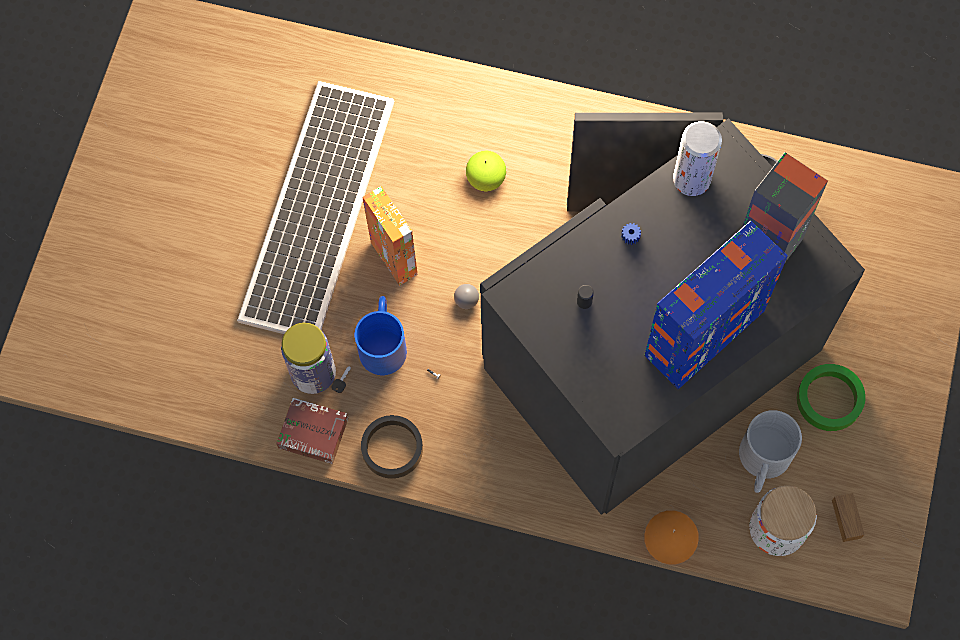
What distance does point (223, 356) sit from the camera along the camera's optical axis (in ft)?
8.722

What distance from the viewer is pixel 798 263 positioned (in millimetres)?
2351

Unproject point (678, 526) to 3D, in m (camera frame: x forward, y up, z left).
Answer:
(2.485, -0.301, -0.289)

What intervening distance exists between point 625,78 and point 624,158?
3.859 feet

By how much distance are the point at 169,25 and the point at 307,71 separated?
0.251m

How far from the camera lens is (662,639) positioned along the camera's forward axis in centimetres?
327.1

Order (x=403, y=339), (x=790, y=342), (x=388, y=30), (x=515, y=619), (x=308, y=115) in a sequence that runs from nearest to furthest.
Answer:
(x=790, y=342) < (x=403, y=339) < (x=308, y=115) < (x=515, y=619) < (x=388, y=30)

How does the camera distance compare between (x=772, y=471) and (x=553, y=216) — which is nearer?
(x=772, y=471)

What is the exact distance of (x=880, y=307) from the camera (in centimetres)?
267.4

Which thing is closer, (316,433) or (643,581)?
(316,433)

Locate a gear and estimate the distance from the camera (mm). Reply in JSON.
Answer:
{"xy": [633, 235], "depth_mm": 2351}

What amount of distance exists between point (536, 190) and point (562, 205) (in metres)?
0.049

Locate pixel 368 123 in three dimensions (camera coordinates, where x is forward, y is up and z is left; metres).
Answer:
(2.778, 0.320, 0.182)

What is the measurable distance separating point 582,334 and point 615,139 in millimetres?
333

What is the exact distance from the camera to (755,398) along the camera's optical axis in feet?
8.544

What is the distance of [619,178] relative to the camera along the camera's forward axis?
2.613m

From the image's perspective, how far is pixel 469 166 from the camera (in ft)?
8.895

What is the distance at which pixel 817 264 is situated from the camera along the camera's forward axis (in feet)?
7.712
